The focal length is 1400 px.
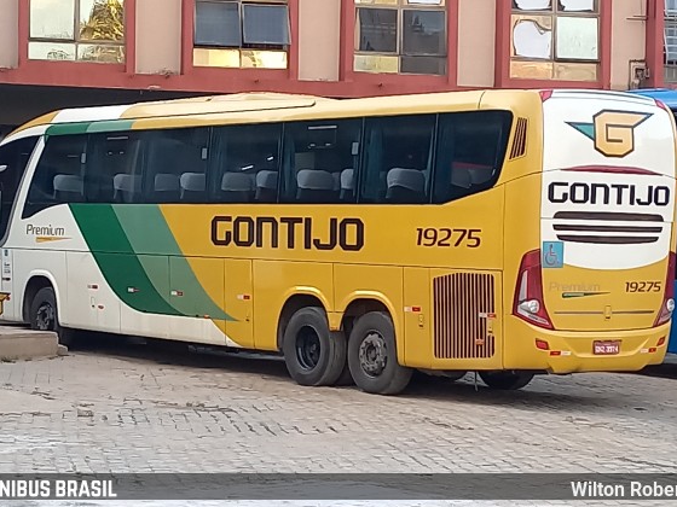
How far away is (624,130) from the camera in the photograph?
15.1m

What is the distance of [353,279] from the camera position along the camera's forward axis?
53.3 feet

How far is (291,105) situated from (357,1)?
444 inches

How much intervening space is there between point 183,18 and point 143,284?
9.61 m

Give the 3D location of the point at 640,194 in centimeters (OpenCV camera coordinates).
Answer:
(325, -63, 1516)

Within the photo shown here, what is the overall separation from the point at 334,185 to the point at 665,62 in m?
15.3

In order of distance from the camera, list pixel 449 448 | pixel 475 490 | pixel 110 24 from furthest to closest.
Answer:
pixel 110 24, pixel 449 448, pixel 475 490

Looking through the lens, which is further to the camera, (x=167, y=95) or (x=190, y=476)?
(x=167, y=95)

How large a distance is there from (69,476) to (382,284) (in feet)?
21.0

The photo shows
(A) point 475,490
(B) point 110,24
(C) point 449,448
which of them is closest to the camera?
(A) point 475,490

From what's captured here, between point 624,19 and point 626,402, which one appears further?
point 624,19

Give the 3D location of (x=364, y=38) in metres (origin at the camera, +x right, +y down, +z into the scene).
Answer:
(0.52, -4.33, 28.15)

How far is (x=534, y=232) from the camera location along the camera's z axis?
14.5 metres

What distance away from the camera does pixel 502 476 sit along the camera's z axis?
1064 centimetres

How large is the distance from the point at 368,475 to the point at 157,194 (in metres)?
9.10

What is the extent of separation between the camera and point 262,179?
57.0 feet

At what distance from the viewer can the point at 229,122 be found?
17969 mm

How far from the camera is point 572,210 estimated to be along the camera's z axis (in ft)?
48.3

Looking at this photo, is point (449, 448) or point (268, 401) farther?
point (268, 401)

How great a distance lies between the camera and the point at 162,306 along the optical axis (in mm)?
18877

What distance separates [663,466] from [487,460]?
142 cm

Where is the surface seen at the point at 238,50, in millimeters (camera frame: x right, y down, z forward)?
(-1971, -4025, 27715)

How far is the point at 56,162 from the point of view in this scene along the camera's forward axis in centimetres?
2090
